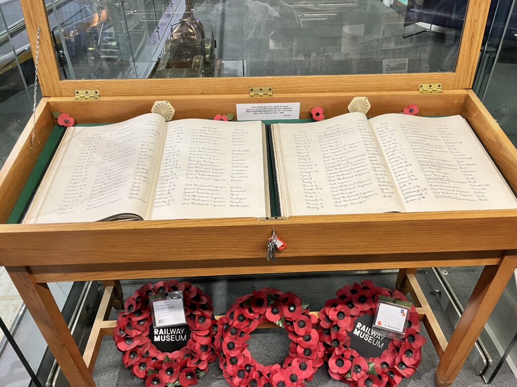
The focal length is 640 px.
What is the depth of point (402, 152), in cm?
174.3
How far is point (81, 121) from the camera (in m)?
1.879
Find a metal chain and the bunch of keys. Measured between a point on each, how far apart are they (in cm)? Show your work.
Metal chain: pixel (36, 87), depth ≈ 178.8 cm
Bunch of keys: pixel (274, 245), depth ≈ 154.3 cm
Offset across the image ≈ 78.4 cm
Depth offset = 178.8 - 154.3 = 24.5 cm
Total distance = sqrt(offset across the image^2 + depth offset^2) = sqrt(78.4^2 + 24.5^2) = 82.1 cm
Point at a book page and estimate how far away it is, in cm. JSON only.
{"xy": [101, 173], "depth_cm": 169.9}
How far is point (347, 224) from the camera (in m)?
1.534
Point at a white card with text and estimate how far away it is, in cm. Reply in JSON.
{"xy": [268, 111], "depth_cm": 188.4}
